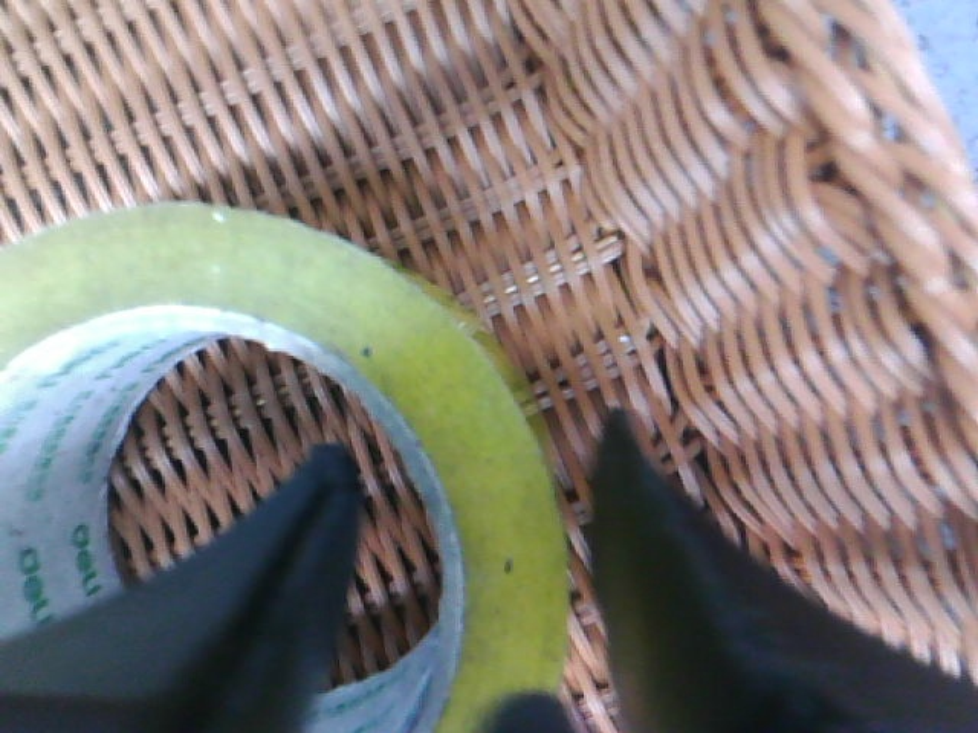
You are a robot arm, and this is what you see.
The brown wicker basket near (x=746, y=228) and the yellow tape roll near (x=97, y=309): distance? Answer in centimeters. 10.2
